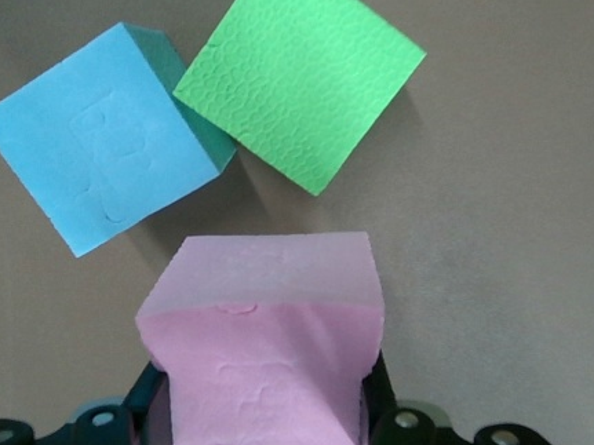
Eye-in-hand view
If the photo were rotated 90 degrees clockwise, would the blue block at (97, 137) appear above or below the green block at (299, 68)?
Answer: Above
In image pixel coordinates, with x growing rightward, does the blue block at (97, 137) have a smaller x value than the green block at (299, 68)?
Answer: Yes
